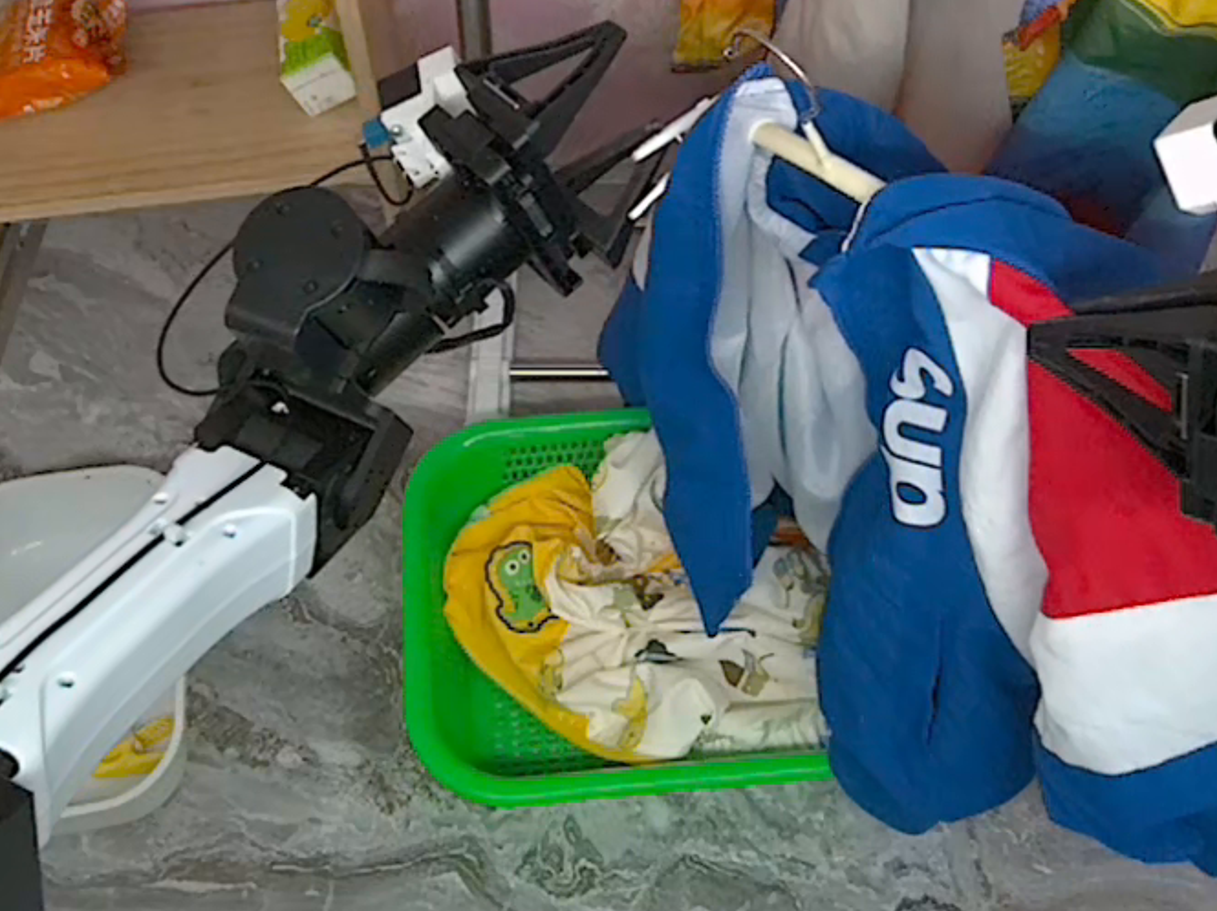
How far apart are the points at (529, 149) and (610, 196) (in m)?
0.625
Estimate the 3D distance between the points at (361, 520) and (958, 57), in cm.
51.1
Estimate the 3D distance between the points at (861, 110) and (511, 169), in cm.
18.0
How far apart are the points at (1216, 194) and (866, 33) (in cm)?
52.3
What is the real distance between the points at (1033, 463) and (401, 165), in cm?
33.8
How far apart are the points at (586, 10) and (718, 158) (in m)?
0.510
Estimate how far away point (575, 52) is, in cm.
64.3
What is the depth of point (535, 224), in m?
0.633
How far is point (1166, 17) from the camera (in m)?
0.722
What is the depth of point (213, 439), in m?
0.598
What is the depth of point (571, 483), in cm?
95.4
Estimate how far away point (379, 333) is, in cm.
60.4
